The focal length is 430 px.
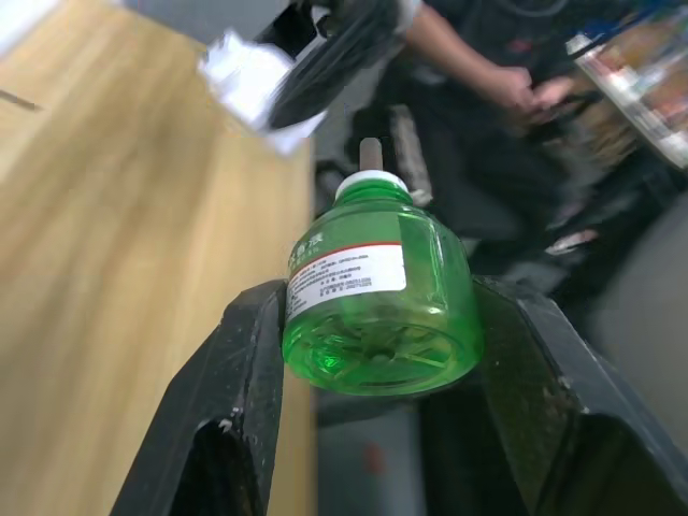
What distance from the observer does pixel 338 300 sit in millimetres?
79

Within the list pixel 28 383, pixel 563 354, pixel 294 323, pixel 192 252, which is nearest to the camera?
pixel 563 354

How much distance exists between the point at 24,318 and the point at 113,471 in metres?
0.105

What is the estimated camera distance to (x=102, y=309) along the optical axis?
10.86 inches

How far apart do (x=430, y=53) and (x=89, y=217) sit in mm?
804

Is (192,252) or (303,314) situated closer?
(303,314)

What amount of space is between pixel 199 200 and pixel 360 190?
29.6cm

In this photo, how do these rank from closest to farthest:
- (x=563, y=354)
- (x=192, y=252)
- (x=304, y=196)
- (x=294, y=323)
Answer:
(x=563, y=354) → (x=294, y=323) → (x=192, y=252) → (x=304, y=196)

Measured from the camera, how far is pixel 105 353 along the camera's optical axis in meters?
0.260

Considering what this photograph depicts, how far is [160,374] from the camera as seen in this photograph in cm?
26.7

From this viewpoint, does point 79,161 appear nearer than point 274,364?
No

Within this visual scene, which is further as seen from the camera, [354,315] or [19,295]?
[19,295]

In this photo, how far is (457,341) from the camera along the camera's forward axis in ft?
0.266

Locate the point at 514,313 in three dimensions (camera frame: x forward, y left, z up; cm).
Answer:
(7.4, -3.1, -1.0)

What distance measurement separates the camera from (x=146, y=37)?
49.7cm

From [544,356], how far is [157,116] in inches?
17.05

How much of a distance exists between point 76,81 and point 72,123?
0.061 m

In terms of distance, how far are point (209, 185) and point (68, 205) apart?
0.378 feet

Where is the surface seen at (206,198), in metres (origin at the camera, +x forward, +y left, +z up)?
(0.378, 0.118, 0.049)

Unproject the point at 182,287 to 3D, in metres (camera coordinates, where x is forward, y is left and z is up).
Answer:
(0.312, 0.115, -0.025)

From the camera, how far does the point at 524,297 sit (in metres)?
0.078

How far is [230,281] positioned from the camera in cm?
33.6

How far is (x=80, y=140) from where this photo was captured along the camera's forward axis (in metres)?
0.351
